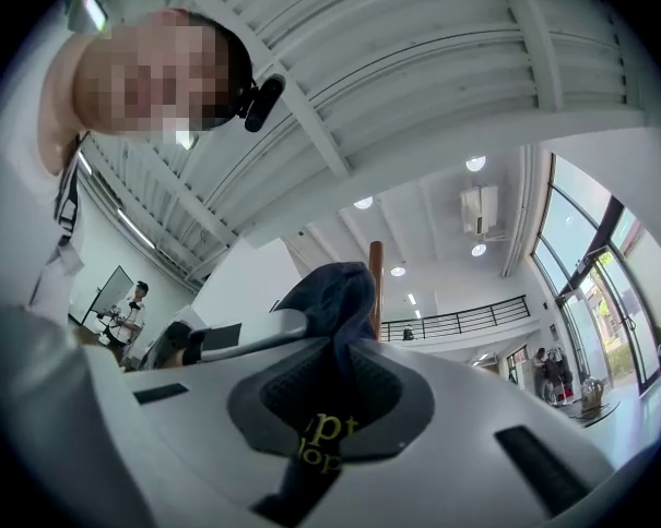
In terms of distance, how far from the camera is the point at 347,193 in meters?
1.385

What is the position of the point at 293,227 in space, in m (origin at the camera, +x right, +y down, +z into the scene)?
(-0.418, -0.409, 1.800)

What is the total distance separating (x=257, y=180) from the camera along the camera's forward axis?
170.4 cm

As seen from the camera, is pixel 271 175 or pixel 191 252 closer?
pixel 271 175

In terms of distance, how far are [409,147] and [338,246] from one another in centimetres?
617.5

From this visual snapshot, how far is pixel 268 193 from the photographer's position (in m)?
1.828

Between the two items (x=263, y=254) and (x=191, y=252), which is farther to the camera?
(x=191, y=252)

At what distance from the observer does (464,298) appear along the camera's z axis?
5.277 m

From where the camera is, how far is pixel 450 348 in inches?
177.42

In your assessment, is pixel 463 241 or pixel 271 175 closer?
pixel 271 175

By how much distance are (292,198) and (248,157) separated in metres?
0.671

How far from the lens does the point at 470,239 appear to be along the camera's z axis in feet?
15.502

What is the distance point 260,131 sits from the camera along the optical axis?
1.257 metres

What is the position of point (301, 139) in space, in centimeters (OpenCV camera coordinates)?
(-27.8, -116.1, 129.4)

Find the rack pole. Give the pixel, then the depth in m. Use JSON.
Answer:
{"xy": [377, 261], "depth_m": 0.352}

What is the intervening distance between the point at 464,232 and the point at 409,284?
10.344ft

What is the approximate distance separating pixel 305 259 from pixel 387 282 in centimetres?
398.5

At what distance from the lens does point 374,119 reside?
106.8 cm
